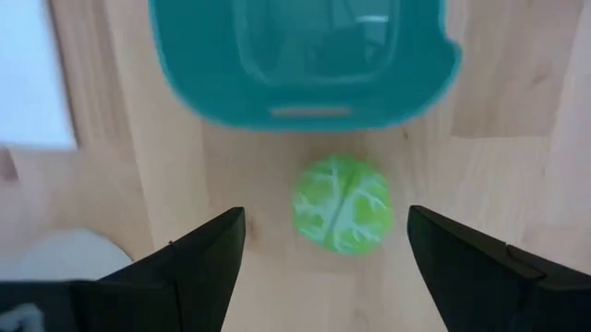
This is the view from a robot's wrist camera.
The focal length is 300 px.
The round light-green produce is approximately five centimetres in width.
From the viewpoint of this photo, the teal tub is sixteen centimetres away.
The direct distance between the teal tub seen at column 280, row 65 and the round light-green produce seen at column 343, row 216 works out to eight centimetres.
